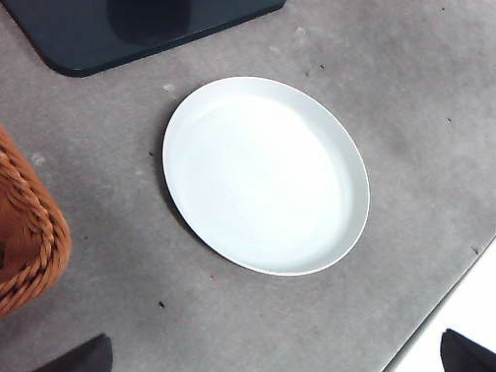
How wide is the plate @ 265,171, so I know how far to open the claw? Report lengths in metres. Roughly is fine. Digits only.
0.19
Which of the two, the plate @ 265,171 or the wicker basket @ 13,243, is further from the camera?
plate
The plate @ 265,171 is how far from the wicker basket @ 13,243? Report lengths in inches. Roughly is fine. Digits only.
8
